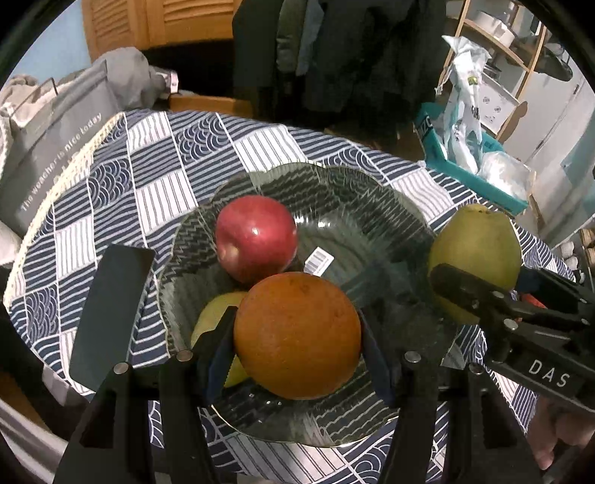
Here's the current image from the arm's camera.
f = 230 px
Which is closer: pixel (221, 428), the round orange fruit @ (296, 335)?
round orange fruit @ (296, 335)

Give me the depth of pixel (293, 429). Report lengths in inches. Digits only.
5.5

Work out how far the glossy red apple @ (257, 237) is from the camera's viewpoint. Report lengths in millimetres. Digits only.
165

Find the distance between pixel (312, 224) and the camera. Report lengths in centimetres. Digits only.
24.2

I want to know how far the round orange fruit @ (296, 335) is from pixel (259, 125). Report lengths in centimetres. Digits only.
28.5

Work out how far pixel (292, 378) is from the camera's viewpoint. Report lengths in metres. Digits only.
0.079

